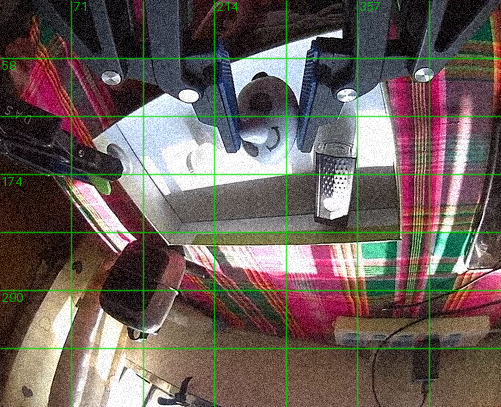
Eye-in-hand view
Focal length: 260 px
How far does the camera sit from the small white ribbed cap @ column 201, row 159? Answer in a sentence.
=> The small white ribbed cap @ column 201, row 159 lies at roughly 19.7 cm from the camera.
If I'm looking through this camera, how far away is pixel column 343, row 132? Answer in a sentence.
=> Seen from the camera, pixel column 343, row 132 lies at a depth of 16.3 cm.
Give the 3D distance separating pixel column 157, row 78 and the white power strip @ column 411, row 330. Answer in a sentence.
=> distance from pixel column 157, row 78 to the white power strip @ column 411, row 330 is roughly 40.2 cm
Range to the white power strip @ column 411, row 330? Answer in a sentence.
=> In this image, the depth of the white power strip @ column 411, row 330 is roughly 28.6 cm.
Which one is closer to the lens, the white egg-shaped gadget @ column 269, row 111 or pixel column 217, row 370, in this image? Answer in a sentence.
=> In the depth comparison of the white egg-shaped gadget @ column 269, row 111 and pixel column 217, row 370, the closer one is the white egg-shaped gadget @ column 269, row 111.
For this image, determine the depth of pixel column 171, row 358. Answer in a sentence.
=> Pixel column 171, row 358 sits 55.0 cm from the camera.
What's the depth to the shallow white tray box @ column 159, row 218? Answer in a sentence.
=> The z-distance from the camera to the shallow white tray box @ column 159, row 218 is 28.1 cm.
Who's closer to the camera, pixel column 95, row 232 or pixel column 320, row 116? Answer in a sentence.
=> Measured from the camera, the closer of pixel column 95, row 232 and pixel column 320, row 116 is pixel column 320, row 116.
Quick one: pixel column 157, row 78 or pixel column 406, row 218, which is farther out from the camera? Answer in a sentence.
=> Ranking pixel column 406, row 218 and pixel column 157, row 78 by depth, the farther comes out as pixel column 406, row 218.
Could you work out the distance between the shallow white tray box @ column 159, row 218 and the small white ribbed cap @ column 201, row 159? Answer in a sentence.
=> The distance from the shallow white tray box @ column 159, row 218 to the small white ribbed cap @ column 201, row 159 is 11.7 cm.
